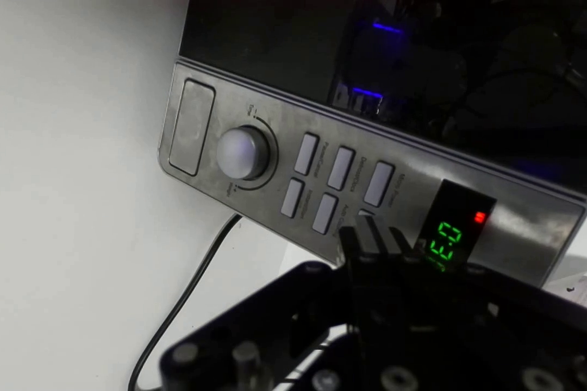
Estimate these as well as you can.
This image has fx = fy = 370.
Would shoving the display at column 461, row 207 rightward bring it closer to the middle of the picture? no
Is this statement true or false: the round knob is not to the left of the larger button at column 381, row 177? false
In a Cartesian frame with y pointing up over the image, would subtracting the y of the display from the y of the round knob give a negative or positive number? positive
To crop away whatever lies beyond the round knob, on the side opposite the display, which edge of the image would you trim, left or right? left
